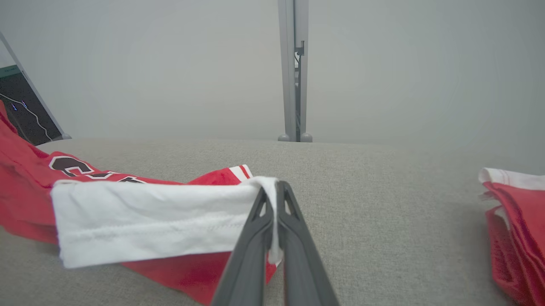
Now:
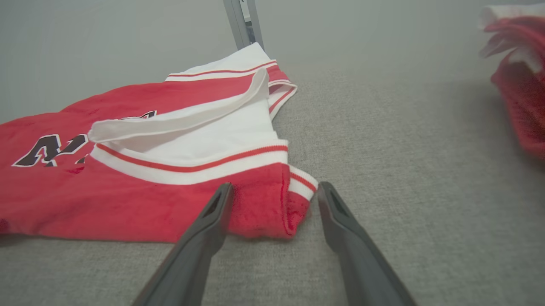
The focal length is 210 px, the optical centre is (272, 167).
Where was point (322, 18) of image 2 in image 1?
[359, 98]
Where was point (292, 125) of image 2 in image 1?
[333, 213]
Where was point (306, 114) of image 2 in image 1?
[344, 206]
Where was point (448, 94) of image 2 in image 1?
[451, 216]
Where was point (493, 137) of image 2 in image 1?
[476, 262]
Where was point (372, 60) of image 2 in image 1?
[398, 164]
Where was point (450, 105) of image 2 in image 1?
[451, 227]
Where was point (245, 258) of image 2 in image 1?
out of view
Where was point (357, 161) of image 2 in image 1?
[378, 259]
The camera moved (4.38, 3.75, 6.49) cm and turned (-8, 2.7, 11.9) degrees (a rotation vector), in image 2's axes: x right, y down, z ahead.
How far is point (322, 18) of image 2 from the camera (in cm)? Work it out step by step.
Match in image 1: (359, 98)
Lens distortion: small
Without the rotation = (359, 98) rotated by (8, -2.7, -11.9) degrees = (333, 49)
Disparity in y = 49 − 18 = 31 px
Pixels from centre = 49 − 167 = -118 px
Depth = (focal length × move down − pixels from centre × move ahead) / disparity = (210 × 3.75 − (-118) × 6.49) / 31 = (787.5 − (-765.82)) / 31 = 1553.32 / 31 = 50.1 cm
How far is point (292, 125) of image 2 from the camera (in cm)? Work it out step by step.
Match in image 1: (333, 213)
Lens distortion: small
Without the rotation = (333, 213) rotated by (8, -2.7, -11.9) degrees = (326, 171)
Disparity in y = 171 − 125 = 46 px
Pixels from centre = 171 − 167 = 4 px
Depth = (focal length × move down − pixels from centre × move ahead) / disparity = (210 × 3.75 − 4 × 6.49) / 46 = (787.5 − 25.96) / 46 = 761.54 / 46 = 16.6 cm
